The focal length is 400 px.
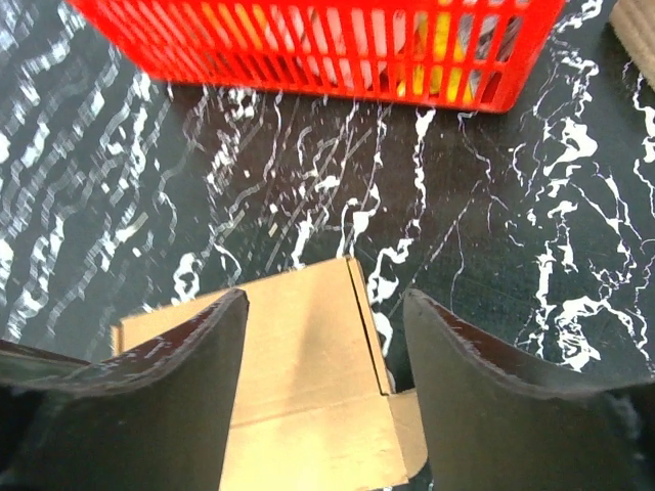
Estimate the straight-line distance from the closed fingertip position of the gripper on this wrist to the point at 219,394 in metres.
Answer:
0.05

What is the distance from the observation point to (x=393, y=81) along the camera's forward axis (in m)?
0.33

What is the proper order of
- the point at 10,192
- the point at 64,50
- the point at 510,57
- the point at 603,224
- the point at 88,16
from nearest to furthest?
the point at 510,57
the point at 603,224
the point at 88,16
the point at 10,192
the point at 64,50

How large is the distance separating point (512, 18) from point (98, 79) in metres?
0.45

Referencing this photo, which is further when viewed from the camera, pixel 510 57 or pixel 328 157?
pixel 328 157

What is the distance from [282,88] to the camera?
0.39 meters

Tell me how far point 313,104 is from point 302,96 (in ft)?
0.06

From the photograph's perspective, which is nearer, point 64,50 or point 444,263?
point 444,263

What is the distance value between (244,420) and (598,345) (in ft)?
0.79

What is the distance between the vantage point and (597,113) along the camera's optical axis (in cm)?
33.0

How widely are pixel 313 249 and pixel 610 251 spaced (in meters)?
0.22

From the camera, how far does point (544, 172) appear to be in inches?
12.62

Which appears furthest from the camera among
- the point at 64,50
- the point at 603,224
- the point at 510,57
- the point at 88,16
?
the point at 64,50

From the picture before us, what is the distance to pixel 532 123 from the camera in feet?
1.11

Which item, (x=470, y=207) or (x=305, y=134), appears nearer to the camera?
(x=470, y=207)

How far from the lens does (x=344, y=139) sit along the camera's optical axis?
1.216 ft

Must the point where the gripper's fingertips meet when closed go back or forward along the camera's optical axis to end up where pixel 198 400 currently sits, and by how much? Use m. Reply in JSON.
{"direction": "back", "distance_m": 0.056}

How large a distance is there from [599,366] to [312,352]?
0.19m

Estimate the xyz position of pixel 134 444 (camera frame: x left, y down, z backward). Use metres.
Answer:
(0.032, 0.031, -0.064)

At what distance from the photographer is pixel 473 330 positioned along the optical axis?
10.3 cm

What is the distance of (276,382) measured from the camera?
252 mm

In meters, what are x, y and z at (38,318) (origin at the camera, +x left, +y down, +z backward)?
(0.272, 0.064, -0.367)

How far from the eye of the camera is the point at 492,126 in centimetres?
34.4

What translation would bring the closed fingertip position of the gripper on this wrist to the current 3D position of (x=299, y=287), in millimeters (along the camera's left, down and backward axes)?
(20, 6, -122)

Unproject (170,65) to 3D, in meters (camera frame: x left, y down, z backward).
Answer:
(0.163, -0.186, -0.402)

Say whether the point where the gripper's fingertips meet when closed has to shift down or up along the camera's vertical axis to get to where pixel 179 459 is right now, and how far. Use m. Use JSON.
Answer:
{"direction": "down", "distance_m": 0.024}

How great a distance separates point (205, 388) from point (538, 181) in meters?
0.31
